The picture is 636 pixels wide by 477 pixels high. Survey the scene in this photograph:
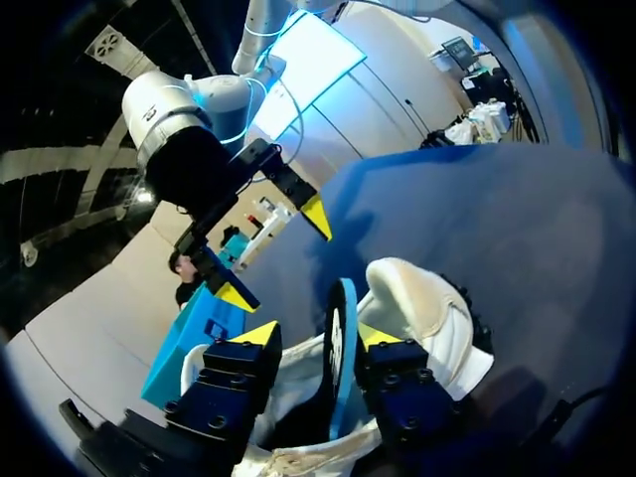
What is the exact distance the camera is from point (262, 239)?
183.8cm

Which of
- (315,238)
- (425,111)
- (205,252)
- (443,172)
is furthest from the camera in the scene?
(425,111)

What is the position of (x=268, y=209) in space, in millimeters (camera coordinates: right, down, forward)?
(-451, -326, 1952)

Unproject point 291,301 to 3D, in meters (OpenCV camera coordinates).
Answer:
(-0.050, 0.118, 0.412)

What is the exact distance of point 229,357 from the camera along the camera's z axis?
0.070 meters

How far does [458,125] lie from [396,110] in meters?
0.702

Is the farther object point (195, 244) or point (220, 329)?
point (220, 329)

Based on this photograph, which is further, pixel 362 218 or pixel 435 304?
pixel 362 218

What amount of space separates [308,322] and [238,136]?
0.326 meters

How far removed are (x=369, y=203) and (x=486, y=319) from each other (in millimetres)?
372

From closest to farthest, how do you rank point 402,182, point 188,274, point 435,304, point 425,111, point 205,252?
point 435,304, point 205,252, point 402,182, point 188,274, point 425,111

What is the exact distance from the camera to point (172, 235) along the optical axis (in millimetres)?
2214

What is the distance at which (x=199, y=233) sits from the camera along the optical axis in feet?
0.586

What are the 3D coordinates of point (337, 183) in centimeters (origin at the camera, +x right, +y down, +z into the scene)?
(8.4, -23.7, 80.5)

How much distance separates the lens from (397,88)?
1699 mm

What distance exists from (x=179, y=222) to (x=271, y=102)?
1.752 metres

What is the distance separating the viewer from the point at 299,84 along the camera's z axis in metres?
1.258

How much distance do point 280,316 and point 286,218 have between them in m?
1.456

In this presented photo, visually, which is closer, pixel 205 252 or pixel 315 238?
pixel 205 252

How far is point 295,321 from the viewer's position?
35.0 centimetres

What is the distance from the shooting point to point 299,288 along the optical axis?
42.4cm

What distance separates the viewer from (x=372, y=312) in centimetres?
13.4

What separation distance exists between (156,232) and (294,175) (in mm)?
2875
